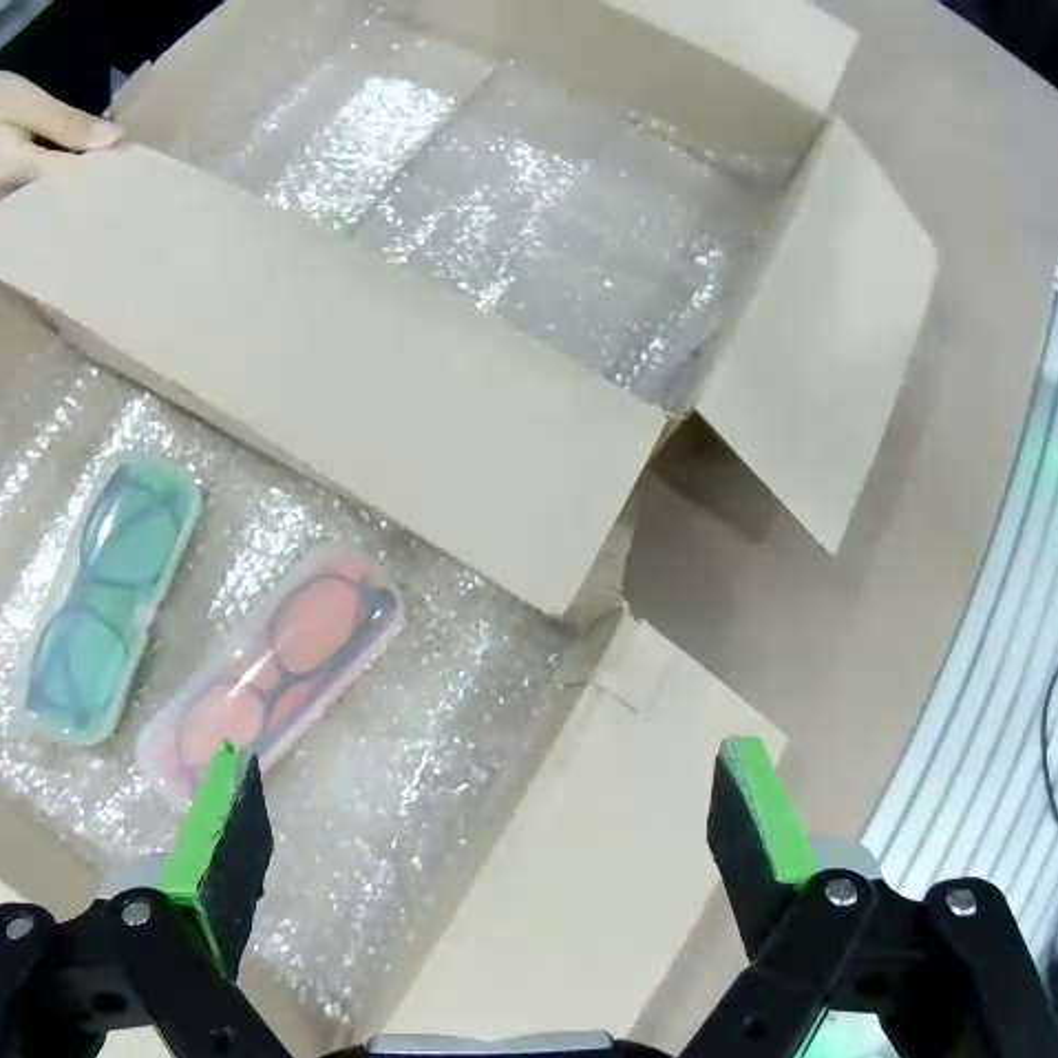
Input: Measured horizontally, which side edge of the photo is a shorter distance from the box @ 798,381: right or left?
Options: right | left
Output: right
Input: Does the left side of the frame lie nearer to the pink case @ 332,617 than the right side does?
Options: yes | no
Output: yes
